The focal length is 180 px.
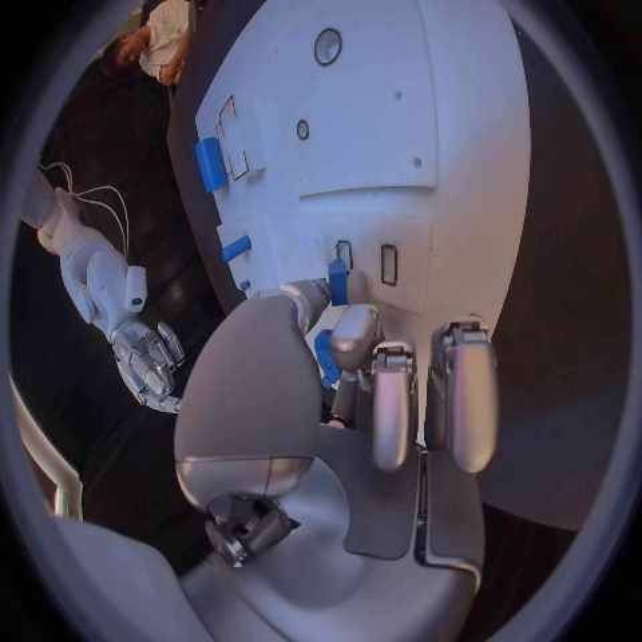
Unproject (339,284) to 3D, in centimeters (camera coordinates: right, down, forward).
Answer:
(1.1, -2.2, 13.7)

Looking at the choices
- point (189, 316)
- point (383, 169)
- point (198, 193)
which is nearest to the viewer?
point (383, 169)

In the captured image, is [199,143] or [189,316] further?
[189,316]

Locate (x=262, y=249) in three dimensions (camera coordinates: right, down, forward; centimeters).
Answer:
(-7.7, -7.1, 21.4)

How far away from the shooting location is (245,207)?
0.693 feet

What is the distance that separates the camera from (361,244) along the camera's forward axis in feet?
0.409

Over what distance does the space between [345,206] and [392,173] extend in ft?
0.147

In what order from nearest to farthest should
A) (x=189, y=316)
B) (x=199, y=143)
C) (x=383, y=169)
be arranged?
(x=383, y=169), (x=199, y=143), (x=189, y=316)

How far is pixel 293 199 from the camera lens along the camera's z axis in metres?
0.154

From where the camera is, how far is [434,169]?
2.86 inches

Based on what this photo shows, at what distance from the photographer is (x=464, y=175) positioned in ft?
0.222

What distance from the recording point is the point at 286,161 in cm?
13.6

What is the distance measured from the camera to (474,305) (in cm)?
9.5

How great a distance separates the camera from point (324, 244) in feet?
0.486

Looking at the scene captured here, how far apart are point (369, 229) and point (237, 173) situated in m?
0.148

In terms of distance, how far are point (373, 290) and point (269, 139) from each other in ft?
0.484

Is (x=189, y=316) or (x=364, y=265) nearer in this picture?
(x=364, y=265)

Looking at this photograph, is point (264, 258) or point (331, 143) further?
point (264, 258)

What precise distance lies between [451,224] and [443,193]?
0.049ft

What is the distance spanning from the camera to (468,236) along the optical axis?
0.265 ft

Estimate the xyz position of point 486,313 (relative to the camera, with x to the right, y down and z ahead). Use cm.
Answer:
(10.6, -0.3, 9.1)

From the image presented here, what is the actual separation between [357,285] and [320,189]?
0.212 ft

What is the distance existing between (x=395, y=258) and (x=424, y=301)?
0.033 meters
